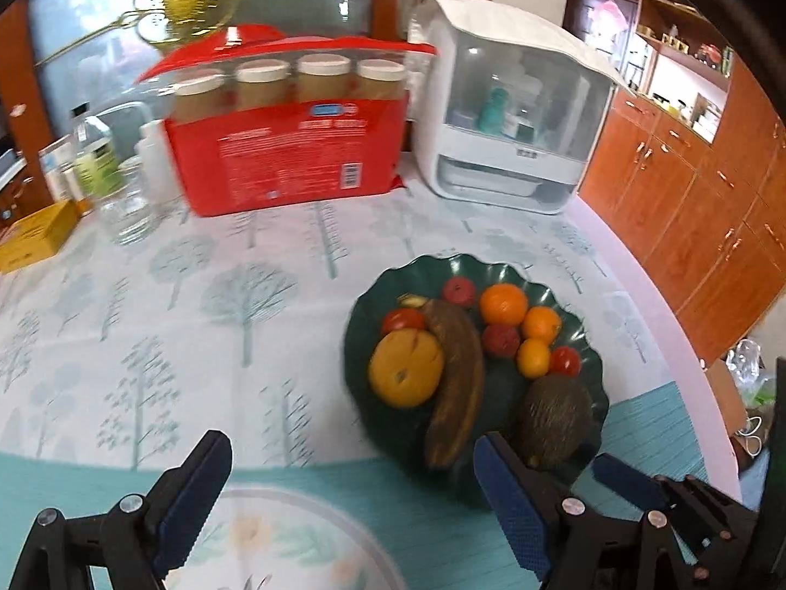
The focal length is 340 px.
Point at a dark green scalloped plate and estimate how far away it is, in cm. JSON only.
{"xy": [590, 358], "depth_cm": 25.6}
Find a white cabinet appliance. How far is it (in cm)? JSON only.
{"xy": [514, 108], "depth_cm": 31.2}
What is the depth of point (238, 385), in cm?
26.2
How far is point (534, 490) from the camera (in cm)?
7.5
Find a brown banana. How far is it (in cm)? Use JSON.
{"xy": [455, 374], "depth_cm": 23.0}
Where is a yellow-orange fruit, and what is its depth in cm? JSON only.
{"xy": [406, 366], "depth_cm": 22.0}
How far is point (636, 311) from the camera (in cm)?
33.4
